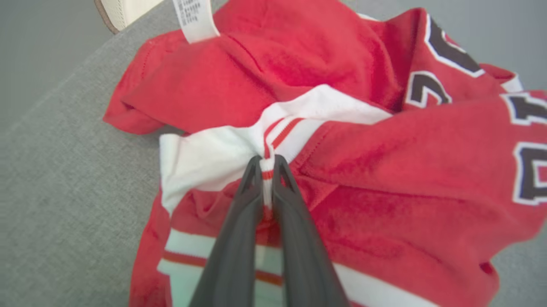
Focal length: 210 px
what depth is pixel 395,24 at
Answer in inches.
5.3 inches.

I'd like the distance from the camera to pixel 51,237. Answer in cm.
11.3 centimetres.

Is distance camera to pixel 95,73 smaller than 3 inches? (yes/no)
No.

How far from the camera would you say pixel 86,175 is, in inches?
4.9 inches.

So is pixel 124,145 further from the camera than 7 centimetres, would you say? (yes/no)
Yes.

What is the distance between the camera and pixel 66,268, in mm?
111 millimetres.

